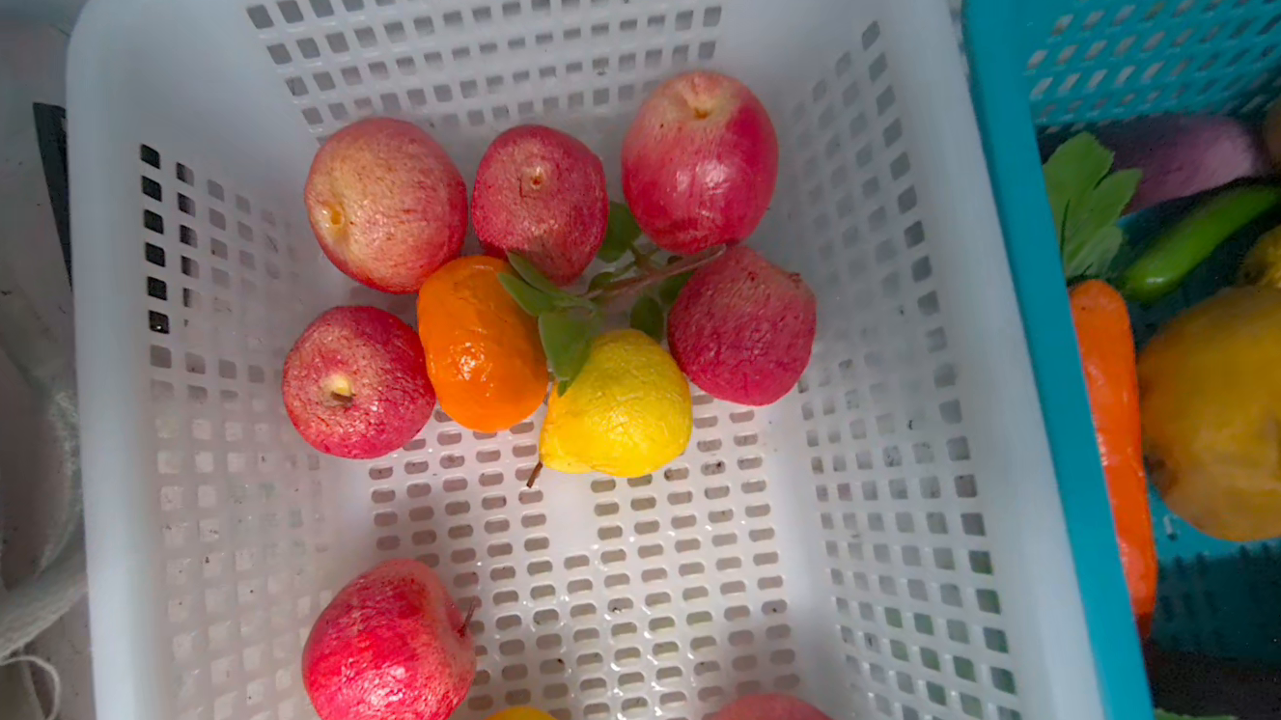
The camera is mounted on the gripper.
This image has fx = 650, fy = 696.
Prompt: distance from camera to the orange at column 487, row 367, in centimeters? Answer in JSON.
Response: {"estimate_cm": 22.8}

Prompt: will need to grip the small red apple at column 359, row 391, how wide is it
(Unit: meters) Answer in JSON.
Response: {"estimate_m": 0.053}

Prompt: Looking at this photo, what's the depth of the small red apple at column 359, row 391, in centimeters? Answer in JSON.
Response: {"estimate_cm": 23.7}

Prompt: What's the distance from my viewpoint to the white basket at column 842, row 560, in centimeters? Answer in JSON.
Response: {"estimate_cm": 25.4}

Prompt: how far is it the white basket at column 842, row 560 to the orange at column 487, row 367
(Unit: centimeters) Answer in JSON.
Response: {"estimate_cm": 15.3}

